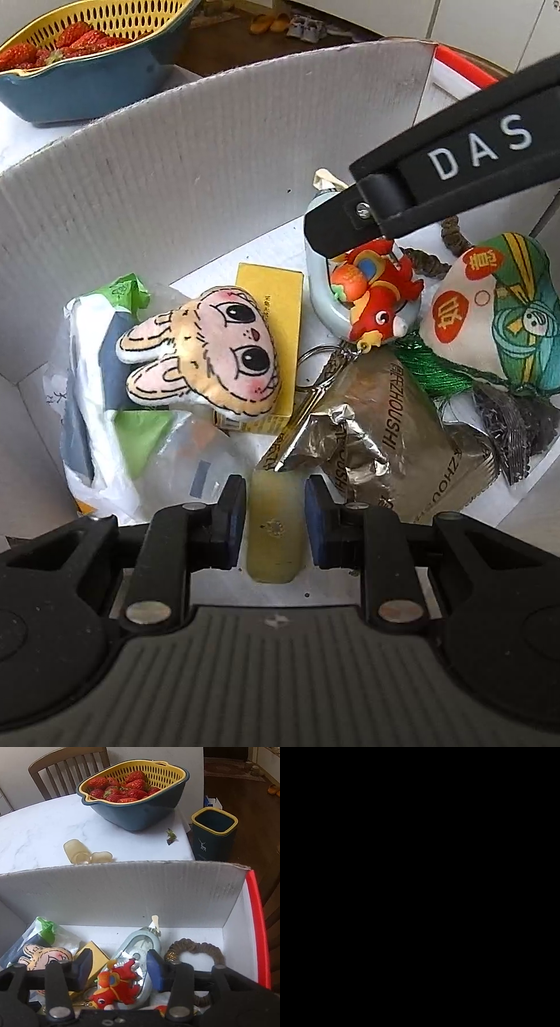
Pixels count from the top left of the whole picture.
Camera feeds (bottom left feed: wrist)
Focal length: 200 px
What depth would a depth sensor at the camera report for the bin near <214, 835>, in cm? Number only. 102
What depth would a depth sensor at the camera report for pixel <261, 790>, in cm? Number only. 178
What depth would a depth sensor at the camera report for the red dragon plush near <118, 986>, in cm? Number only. 16
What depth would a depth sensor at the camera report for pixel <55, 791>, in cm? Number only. 106
